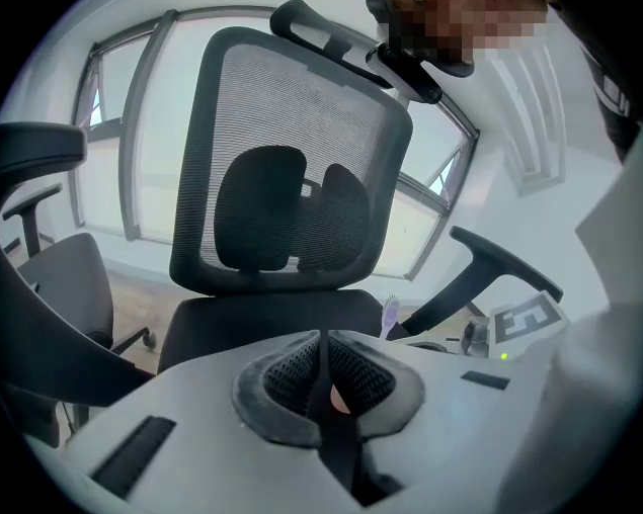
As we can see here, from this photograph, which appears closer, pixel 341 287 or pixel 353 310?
pixel 353 310

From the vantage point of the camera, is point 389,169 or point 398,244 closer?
point 389,169

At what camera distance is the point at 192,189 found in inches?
7.21

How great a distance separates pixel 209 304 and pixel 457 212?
1746 millimetres

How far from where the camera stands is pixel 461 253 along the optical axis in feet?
3.552

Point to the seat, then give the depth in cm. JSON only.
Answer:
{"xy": [261, 323], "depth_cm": 27.7}

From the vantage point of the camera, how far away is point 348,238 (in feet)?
1.139

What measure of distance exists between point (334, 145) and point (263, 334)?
396 mm

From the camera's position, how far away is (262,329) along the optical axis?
10.54 inches

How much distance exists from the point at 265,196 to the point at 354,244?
0.222 m

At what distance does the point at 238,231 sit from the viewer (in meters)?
0.248

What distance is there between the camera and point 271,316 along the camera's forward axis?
297 millimetres

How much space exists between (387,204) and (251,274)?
361 mm

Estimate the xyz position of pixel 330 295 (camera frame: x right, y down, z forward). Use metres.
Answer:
(0.024, 0.103, 0.397)

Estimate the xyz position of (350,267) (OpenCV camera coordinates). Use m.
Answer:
(0.077, 0.028, 0.397)

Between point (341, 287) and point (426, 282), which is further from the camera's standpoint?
point (426, 282)

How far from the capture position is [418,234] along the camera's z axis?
1271 mm

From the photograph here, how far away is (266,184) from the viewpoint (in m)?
0.238

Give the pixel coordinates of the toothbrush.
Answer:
(390, 314)
